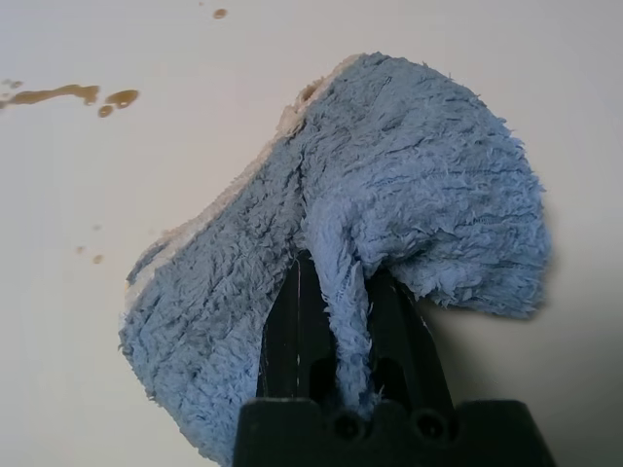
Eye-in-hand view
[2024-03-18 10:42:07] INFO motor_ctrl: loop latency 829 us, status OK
- Find the distance between the rag located at <389, 215> and the camera. Reply in plain English.
- Around 0.097 meters.
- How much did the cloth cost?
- Can't tell from the photo.
- Please tell me the depth of the spot at <229, 361> as seen from the camera. Reply in plain English.
- 0.099 meters, roughly.
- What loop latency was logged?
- The logged loop latency was 829 us.
- how far away is the spot at <47, 320> from the camera in this shot
Reply in plain English.
- 0.159 meters from the camera.
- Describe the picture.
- A black gripper is pinching a fluffy blue cloth over a white surface with some brown liquid spots on it.
- Depth comparison between the spot at <372, 232> and the spot at <604, 125>: which is farther? Reply in plain English.
- Looks like the spot at <604, 125>.
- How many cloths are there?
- There is one cloth.
